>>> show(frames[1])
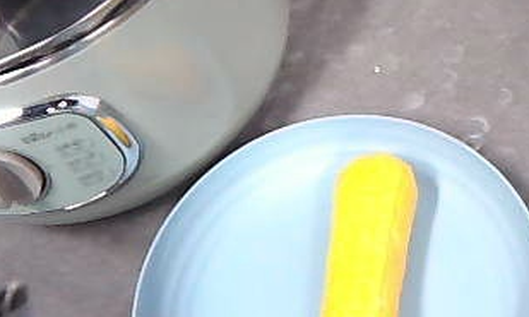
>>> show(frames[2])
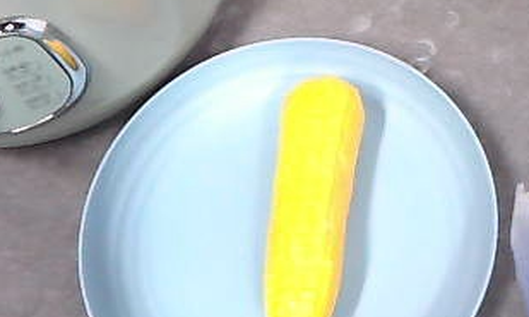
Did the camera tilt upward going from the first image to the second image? no
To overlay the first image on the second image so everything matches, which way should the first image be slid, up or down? up
